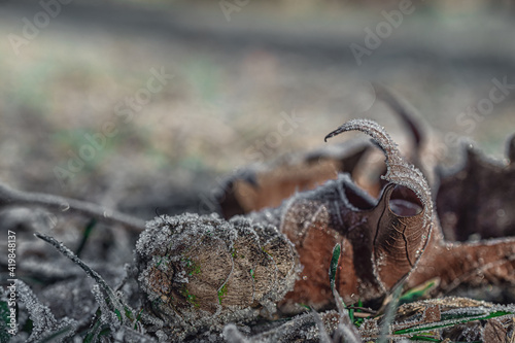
Q: how far is it the dried seed husk at (212, 270) to the curled dry leaf at (357, 229)
A: 31 millimeters
Q: how far is it the point at (179, 229) to the point at (347, 187)
A: 36 millimeters
Q: how far is it the point at (475, 269) to the point at (162, 256)
A: 65 millimeters
Q: how far away is the curled dry leaf at (357, 229) from the camera in this shot
A: 136 millimeters
Q: What depth does the camera see the dried seed husk at?
A: 124 millimeters
